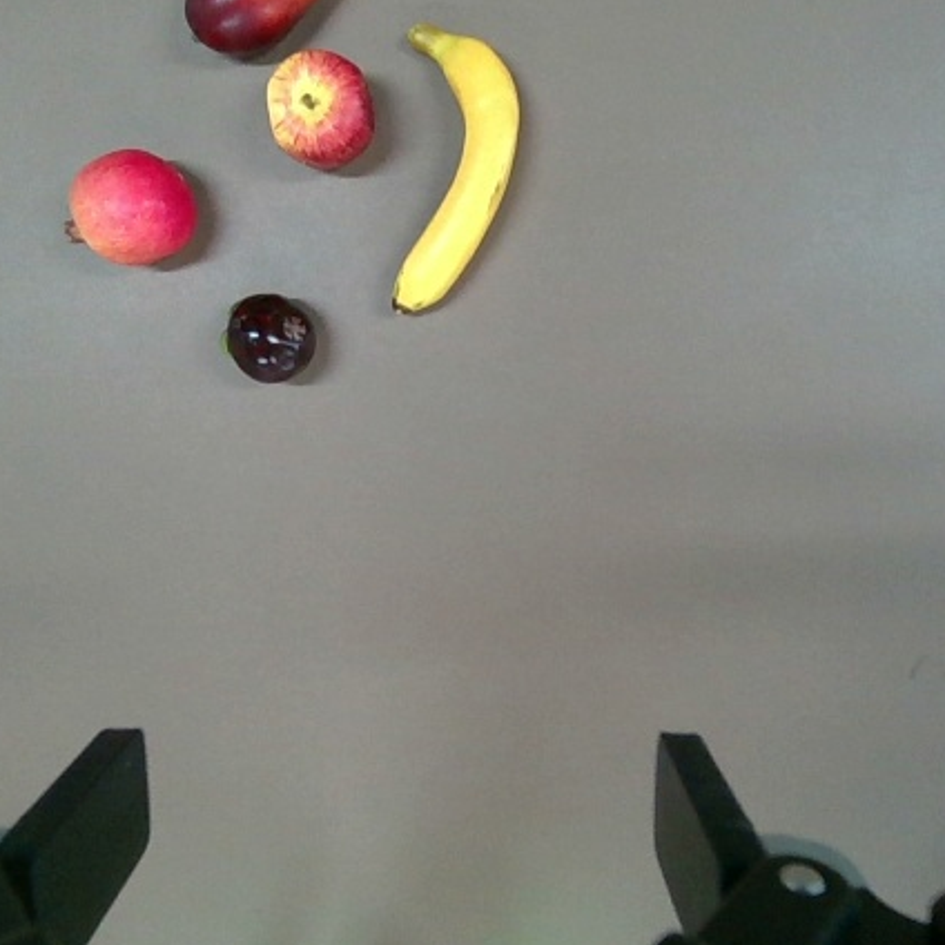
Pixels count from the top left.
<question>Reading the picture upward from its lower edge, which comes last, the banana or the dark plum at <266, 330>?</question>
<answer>the banana</answer>
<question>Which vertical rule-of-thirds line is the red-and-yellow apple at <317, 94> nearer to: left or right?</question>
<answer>left</answer>
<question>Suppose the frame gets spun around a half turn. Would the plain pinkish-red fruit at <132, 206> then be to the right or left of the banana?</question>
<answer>right</answer>
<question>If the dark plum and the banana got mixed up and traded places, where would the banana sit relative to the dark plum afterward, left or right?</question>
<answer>left</answer>
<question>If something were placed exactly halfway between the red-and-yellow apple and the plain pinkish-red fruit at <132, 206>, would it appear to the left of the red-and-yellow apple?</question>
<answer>yes</answer>
